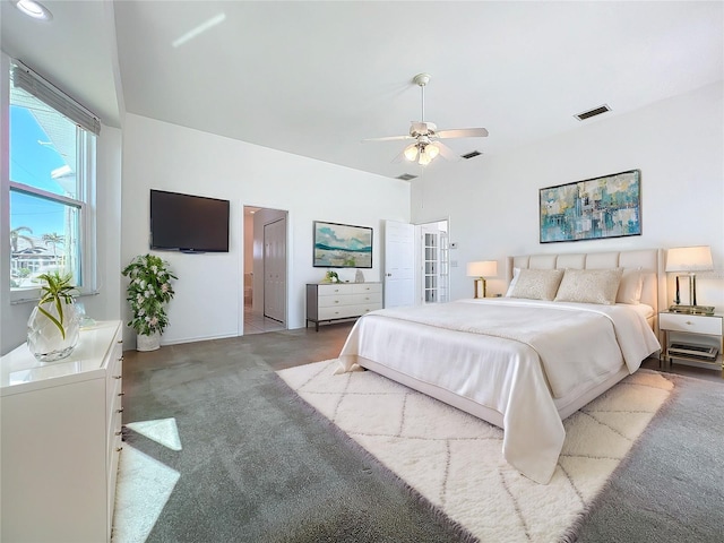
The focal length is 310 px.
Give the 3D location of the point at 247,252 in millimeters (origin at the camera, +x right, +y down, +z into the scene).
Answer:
(-3160, -514, 8414)

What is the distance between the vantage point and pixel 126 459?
163 cm

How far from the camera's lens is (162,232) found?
397 cm

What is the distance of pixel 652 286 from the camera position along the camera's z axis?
3383 mm

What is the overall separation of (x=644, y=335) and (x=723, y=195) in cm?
172

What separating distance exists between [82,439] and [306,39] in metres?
2.97

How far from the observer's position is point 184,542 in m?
1.14

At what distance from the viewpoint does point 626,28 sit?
240 centimetres

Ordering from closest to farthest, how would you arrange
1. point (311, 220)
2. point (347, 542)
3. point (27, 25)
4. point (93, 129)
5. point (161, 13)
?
point (347, 542) → point (27, 25) → point (161, 13) → point (93, 129) → point (311, 220)

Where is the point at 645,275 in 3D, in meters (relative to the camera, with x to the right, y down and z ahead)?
(3.16, 0.04, 3.41)

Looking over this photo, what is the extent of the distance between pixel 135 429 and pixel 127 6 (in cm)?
293

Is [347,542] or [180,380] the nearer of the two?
[347,542]

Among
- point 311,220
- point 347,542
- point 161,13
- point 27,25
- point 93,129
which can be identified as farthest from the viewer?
point 311,220

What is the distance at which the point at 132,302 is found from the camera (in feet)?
11.7

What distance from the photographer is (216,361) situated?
3.34 meters

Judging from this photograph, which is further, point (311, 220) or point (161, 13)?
point (311, 220)

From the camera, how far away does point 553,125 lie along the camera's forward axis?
13.1 ft

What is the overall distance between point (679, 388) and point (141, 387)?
4.49 m

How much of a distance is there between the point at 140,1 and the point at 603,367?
4.17 m

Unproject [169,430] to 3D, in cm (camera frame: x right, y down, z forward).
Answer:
(-122, 100, 193)

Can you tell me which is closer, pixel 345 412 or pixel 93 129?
pixel 345 412

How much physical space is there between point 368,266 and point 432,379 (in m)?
4.11

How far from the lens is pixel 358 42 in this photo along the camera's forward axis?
2.57 metres
